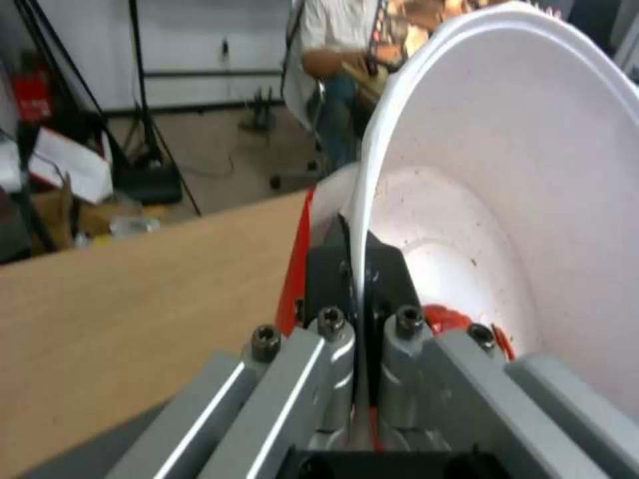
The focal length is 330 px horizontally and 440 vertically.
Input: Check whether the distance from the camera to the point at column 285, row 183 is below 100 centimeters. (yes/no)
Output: no
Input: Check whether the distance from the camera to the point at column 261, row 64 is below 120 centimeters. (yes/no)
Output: no
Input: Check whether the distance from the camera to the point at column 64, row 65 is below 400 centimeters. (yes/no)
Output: yes
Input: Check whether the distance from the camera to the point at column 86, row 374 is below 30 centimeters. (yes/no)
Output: no
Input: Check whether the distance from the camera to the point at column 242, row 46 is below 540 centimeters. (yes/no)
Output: yes
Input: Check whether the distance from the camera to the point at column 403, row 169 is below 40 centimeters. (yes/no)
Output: yes
